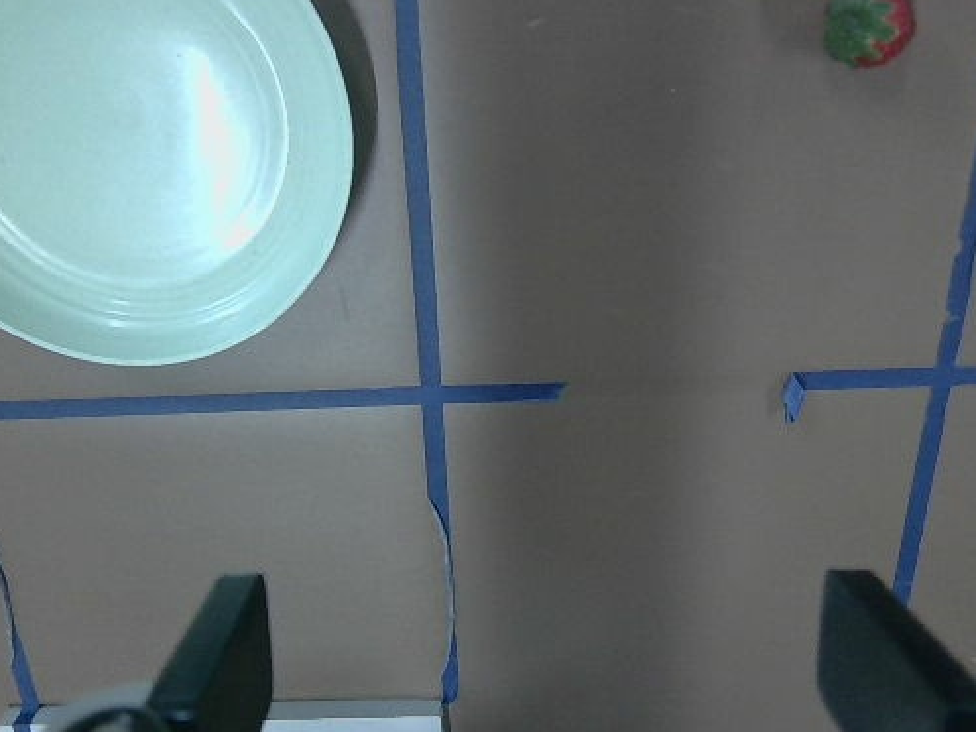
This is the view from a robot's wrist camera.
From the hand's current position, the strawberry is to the right.
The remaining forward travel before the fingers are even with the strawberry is 0.21 m.
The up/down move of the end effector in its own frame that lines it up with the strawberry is 0.13 m up.
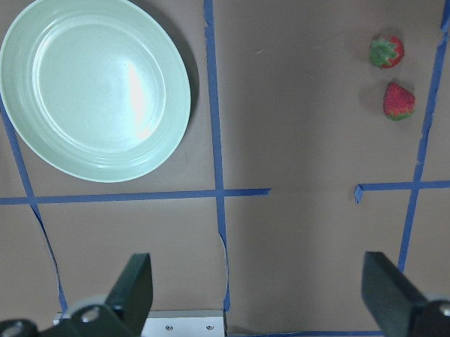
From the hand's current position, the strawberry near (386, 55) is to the right.
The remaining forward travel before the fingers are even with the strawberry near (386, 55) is 0.21 m.
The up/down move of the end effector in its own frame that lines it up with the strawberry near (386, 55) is 0.11 m up.
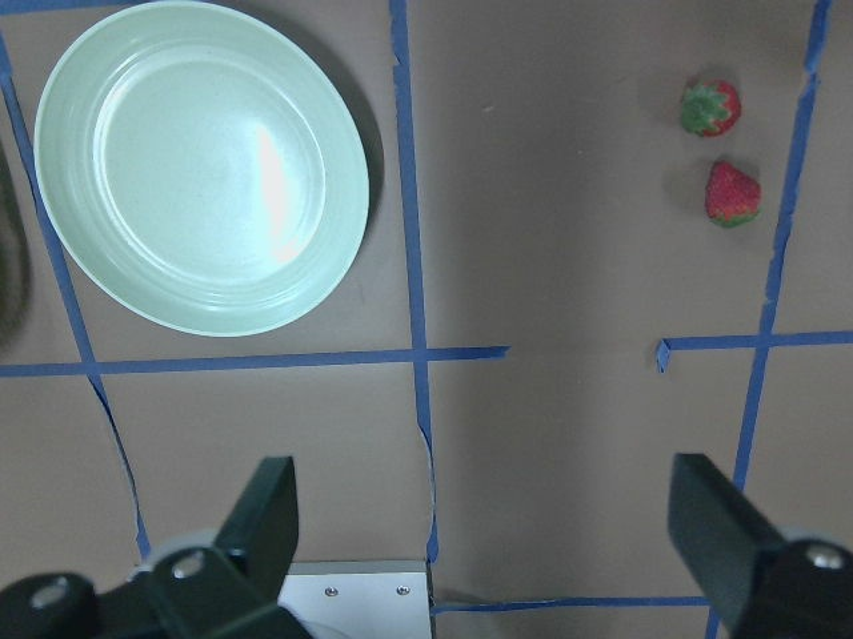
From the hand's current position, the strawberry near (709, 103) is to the right.
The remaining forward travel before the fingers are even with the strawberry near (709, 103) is 0.22 m.
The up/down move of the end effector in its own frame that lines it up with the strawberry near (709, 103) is 0.12 m up.
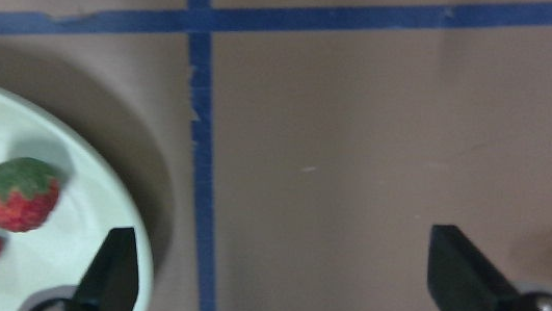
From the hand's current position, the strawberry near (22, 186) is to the left.
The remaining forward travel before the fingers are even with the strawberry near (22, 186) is 0.04 m.
